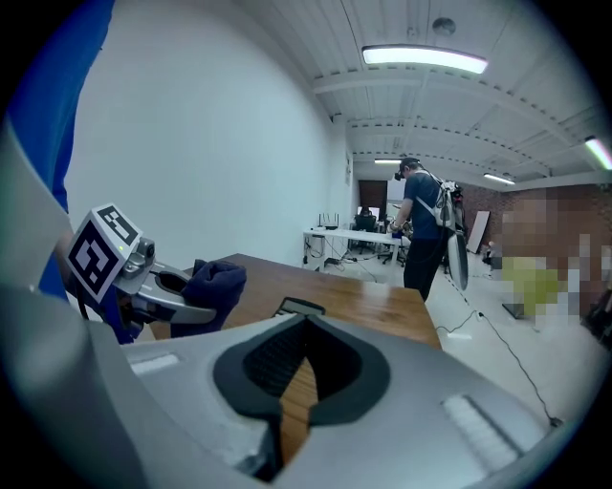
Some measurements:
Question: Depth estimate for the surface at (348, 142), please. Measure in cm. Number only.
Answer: 289.3

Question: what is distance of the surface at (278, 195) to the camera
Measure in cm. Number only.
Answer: 126.0

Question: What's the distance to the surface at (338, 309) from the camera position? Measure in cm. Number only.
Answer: 37.3

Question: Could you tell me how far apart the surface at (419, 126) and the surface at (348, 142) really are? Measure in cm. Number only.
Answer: 172.9

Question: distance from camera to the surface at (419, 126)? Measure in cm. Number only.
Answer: 221.7

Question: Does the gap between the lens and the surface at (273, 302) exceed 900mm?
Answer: No.

